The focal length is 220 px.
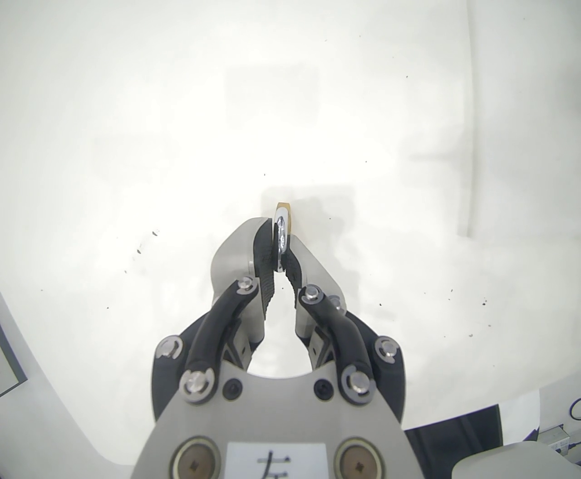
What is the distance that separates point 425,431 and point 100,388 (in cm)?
35.5

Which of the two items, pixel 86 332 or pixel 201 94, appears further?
pixel 86 332

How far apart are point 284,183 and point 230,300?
109 millimetres

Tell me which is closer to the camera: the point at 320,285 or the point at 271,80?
the point at 320,285

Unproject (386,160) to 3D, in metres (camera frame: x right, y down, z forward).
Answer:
(0.075, -0.057, 0.155)

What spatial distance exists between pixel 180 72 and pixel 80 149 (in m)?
0.11

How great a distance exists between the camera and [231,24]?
14.9 centimetres

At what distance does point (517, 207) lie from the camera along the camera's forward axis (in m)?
0.15

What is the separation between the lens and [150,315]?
20.2cm

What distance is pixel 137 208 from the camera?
18.2 cm

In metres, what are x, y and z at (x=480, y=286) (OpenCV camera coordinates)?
(0.157, 0.038, 0.165)

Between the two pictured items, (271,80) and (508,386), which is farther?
(508,386)

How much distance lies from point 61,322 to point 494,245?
1.345ft

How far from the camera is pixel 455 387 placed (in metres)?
0.18

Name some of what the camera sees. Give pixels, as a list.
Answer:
- lock [283, 213]

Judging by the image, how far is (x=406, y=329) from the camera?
179 mm

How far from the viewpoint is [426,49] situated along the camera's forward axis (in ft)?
0.45

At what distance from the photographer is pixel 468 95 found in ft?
0.46
